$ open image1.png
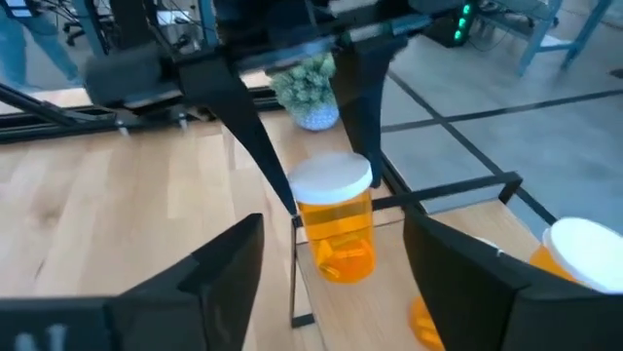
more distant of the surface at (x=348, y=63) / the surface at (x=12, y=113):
The surface at (x=12, y=113)
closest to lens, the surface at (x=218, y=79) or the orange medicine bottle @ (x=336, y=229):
The surface at (x=218, y=79)
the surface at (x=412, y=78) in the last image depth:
105 inches
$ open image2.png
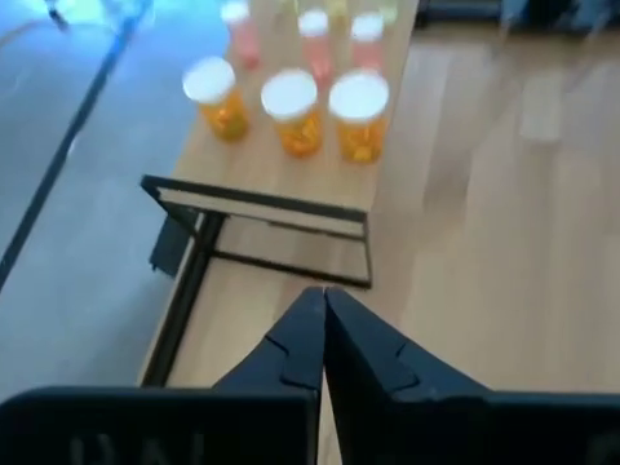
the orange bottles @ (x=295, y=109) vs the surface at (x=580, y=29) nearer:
The orange bottles @ (x=295, y=109)
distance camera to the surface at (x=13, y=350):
53 inches
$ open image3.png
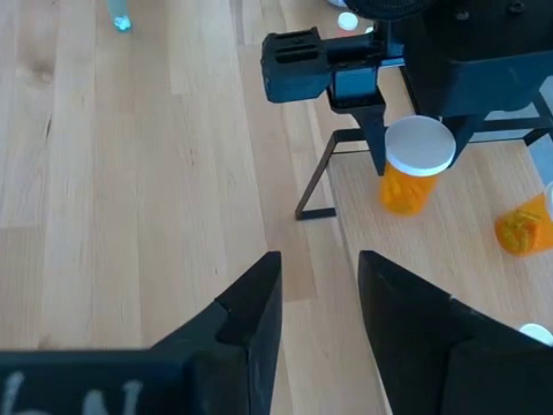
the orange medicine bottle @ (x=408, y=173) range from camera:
9 inches
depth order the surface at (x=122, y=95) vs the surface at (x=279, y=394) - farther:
The surface at (x=122, y=95)
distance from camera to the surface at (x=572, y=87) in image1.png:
104 inches
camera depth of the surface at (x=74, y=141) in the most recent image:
18 inches
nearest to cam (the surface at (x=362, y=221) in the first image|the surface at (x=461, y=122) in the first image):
The surface at (x=362, y=221) in the first image
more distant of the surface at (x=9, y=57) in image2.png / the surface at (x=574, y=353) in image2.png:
The surface at (x=9, y=57) in image2.png
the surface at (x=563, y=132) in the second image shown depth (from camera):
21 inches
